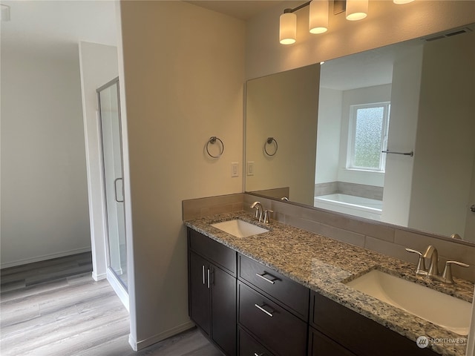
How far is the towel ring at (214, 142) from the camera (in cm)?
222.2
